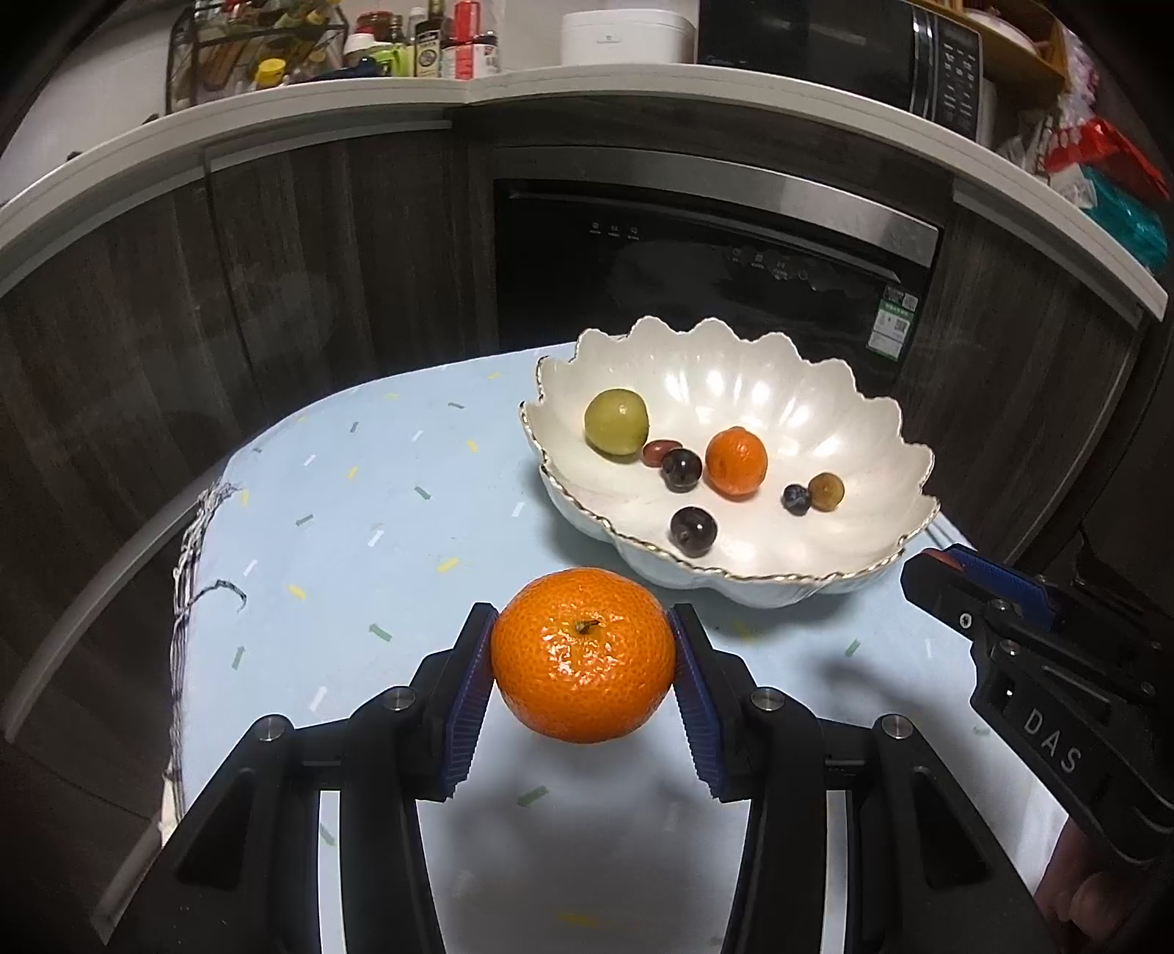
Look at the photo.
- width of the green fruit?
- I'd say 1.7 inches.
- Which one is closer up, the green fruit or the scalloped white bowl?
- The green fruit, it seems.
